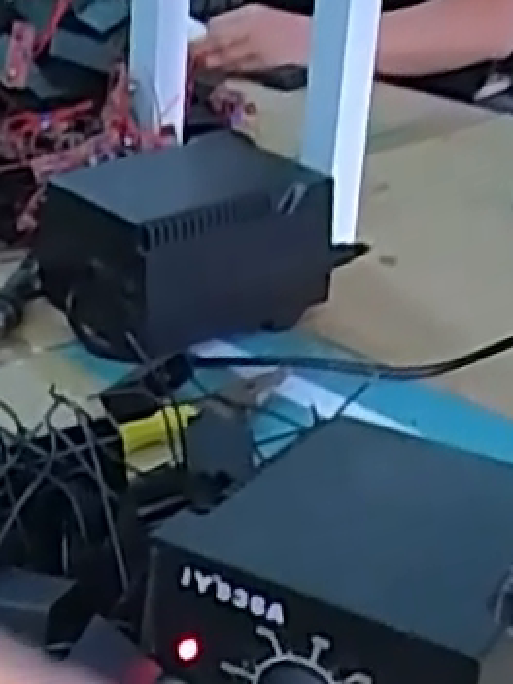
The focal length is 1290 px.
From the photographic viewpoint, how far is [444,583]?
39.9 centimetres

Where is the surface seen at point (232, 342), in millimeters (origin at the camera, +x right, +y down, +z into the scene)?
(-14, 1, 752)

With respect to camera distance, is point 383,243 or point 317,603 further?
point 383,243

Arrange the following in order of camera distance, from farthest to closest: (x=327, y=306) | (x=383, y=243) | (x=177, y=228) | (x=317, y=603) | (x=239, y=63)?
(x=239, y=63), (x=383, y=243), (x=327, y=306), (x=177, y=228), (x=317, y=603)

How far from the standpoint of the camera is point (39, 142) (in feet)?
2.880

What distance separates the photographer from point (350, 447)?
19.08 inches

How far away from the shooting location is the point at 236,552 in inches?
15.89

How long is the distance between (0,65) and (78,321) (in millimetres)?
253

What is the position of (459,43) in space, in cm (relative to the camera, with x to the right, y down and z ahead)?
(22.1, -32.6, 145.9)

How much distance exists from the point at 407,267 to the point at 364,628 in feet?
1.795

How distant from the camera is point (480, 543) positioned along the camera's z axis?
16.74 inches

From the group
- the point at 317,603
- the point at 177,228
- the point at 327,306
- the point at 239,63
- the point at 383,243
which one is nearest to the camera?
the point at 317,603

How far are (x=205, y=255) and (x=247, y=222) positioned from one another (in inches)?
1.32

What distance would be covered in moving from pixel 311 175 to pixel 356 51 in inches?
4.26

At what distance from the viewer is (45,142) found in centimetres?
87.2

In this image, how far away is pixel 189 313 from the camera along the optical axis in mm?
751

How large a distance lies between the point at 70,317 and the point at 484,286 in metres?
0.325

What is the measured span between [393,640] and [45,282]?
0.473 m

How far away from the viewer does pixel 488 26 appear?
4.745ft

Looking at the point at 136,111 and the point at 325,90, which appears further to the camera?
the point at 136,111

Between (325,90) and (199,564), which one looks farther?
(325,90)

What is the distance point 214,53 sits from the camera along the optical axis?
1334mm

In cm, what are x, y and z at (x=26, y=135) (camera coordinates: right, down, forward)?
(-16.2, -14.6, 90.6)
